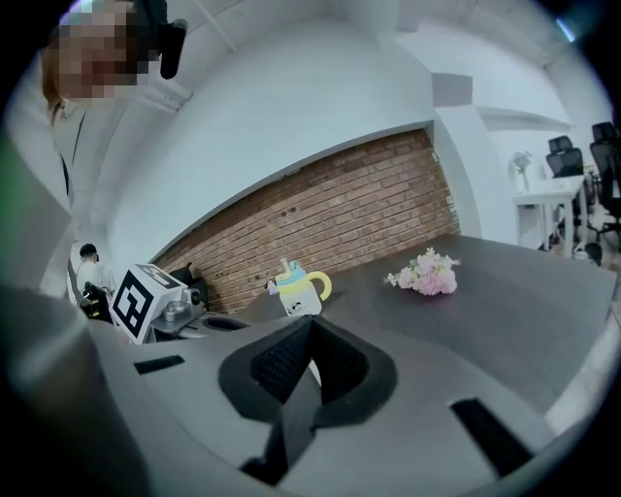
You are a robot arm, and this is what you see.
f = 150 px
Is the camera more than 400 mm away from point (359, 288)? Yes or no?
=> Yes
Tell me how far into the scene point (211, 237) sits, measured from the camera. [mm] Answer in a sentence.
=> The camera sees point (211, 237) at a depth of 1110 mm.
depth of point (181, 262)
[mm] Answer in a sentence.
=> Point (181, 262) has a depth from the camera of 1242 mm.
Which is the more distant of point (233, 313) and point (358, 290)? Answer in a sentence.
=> Between point (358, 290) and point (233, 313), the one that lies farther from the camera is point (233, 313).
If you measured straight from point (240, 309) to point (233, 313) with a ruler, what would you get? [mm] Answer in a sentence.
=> The estimated distance from point (233, 313) to point (240, 309) is 108 mm.
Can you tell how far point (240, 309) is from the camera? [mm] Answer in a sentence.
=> The distance from the camera to point (240, 309) comes out to 1158 mm.
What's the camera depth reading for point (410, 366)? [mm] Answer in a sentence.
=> Along the camera's viewing axis, point (410, 366) is 173 mm out.
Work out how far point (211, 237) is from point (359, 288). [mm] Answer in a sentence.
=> The estimated distance from point (359, 288) to point (211, 237) is 1213 mm.
